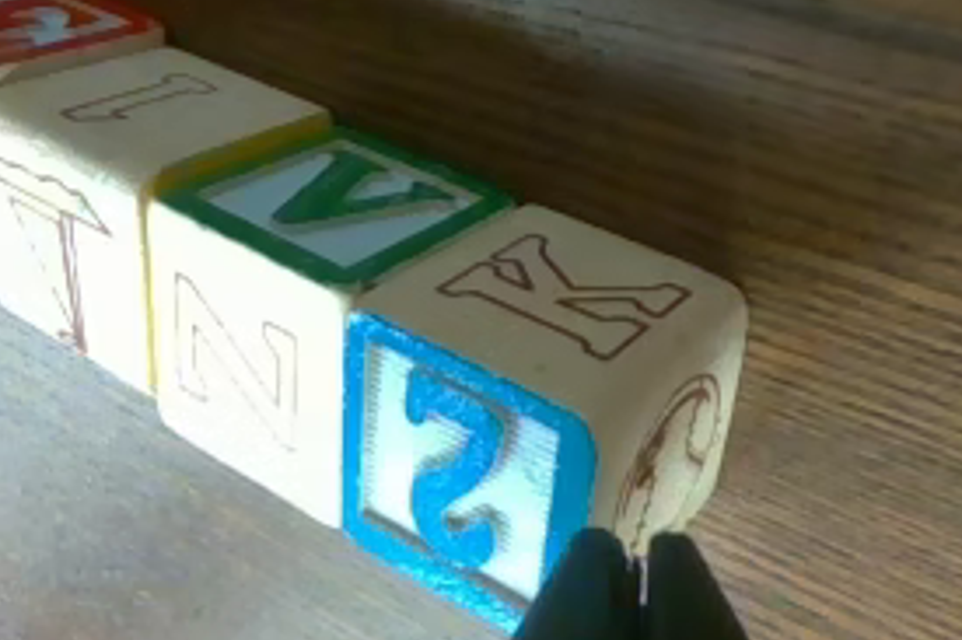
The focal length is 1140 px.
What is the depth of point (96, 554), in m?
0.219
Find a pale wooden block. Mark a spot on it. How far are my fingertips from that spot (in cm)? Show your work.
Where the fingertips would meet: at (624, 588), depth ≈ 9.5 cm
Pale wooden block: at (547, 347), depth ≈ 10.7 cm
Ahead = object depth - fingertip depth = 10.7 - 9.5 = 1.2 cm
Right of the fingertips ≈ -0.7 cm
Down from the fingertips ≈ -1.8 cm
Straight-line distance = √(ahead² + right² + down²) = √(1.2² + (-0.7)² + (-1.8)²) = 2.3 cm
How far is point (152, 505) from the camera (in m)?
0.202
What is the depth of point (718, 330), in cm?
11.6
